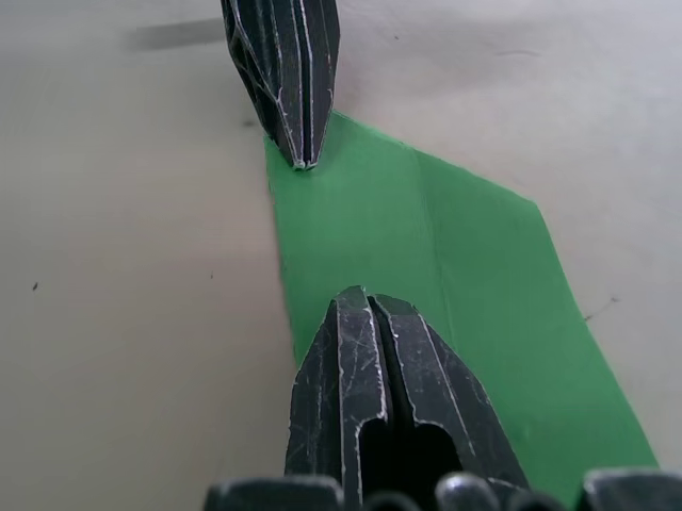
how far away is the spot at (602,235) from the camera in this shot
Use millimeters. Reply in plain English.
In this image, the depth of the spot at (602,235) is roughly 123 millimeters.
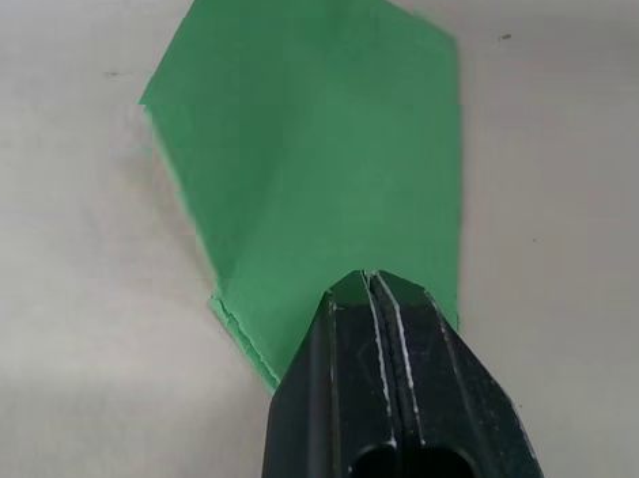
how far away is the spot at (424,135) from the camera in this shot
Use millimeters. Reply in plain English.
In this image, the depth of the spot at (424,135) is roughly 131 millimeters.
